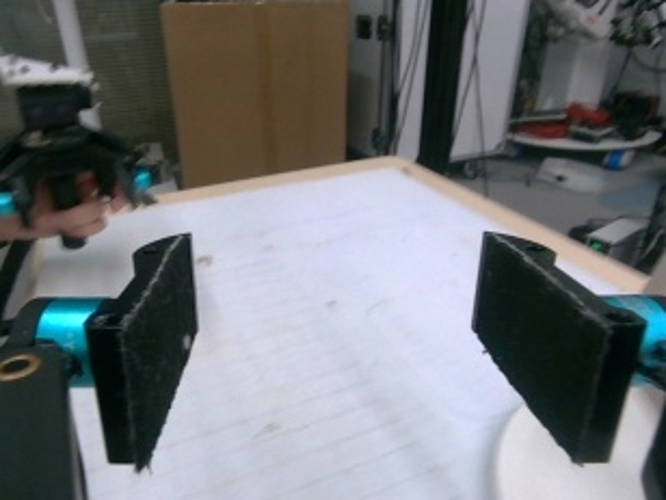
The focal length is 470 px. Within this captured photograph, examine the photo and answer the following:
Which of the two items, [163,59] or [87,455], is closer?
[87,455]

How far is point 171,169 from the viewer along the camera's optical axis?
2.222 m

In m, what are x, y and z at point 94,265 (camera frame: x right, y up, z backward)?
(-0.259, -0.016, -0.485)

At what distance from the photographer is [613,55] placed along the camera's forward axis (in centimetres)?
286.3

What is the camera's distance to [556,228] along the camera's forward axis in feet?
6.636

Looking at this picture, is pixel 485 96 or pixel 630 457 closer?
pixel 630 457

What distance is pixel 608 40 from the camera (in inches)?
103.86

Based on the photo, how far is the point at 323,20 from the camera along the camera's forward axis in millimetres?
1845

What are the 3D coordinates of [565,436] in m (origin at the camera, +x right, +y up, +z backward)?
(0.037, -0.030, -0.078)

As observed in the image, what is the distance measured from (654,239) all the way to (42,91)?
169.2cm

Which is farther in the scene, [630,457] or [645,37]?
[645,37]

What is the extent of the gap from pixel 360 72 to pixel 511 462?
224.1 centimetres

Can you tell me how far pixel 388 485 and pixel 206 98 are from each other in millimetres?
1775

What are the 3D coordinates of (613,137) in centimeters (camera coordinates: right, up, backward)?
(148.7, 60.3, -265.3)

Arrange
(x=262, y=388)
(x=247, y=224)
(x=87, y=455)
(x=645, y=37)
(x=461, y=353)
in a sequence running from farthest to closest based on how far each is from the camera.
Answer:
(x=645, y=37) → (x=247, y=224) → (x=461, y=353) → (x=262, y=388) → (x=87, y=455)

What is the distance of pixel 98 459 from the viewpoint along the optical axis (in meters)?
0.276

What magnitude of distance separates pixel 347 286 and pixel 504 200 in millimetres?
2011

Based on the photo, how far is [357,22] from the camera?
2.211m

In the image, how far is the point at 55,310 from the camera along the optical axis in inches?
2.80

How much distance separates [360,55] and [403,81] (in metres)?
0.935

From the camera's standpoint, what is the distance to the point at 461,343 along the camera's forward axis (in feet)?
1.245

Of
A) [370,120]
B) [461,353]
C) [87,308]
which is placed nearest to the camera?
[87,308]

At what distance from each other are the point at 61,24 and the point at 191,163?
2.381ft
